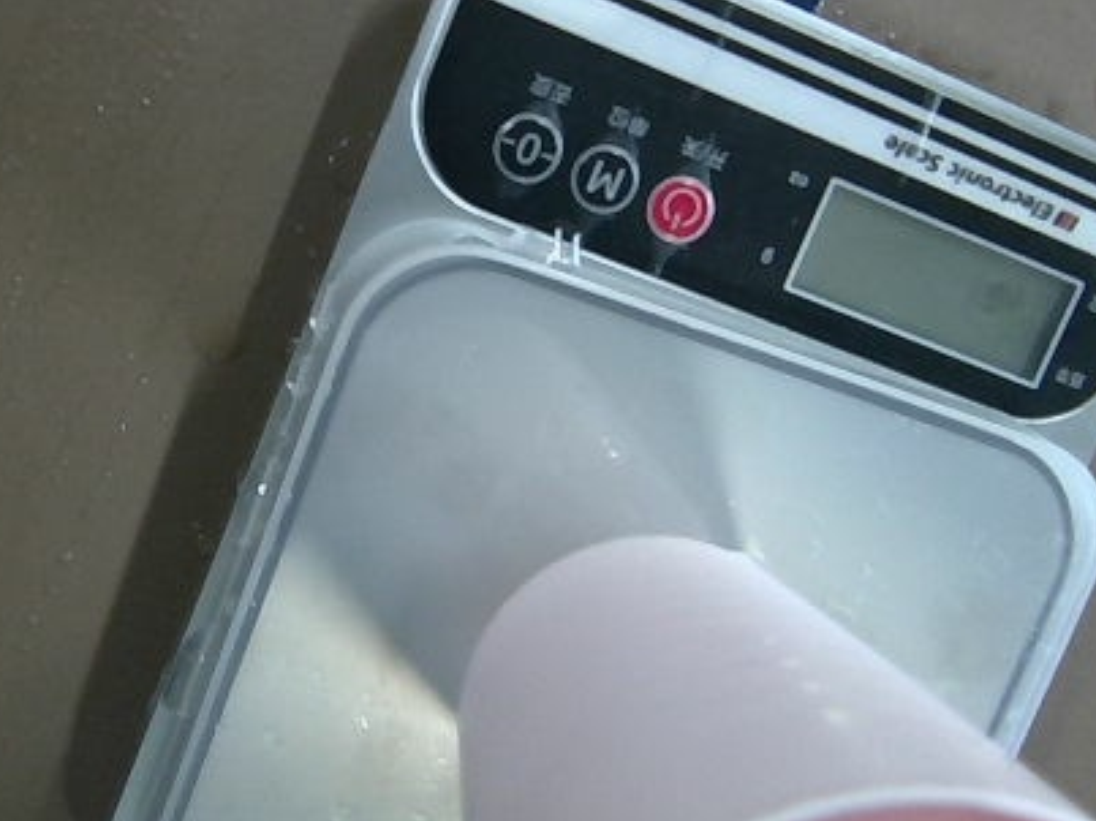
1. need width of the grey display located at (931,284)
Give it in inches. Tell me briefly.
Probably around 0.8 inches.
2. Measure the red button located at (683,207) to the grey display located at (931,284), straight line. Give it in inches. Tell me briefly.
I get 1.9 inches.
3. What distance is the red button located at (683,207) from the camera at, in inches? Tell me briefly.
Close to 8.6 inches.
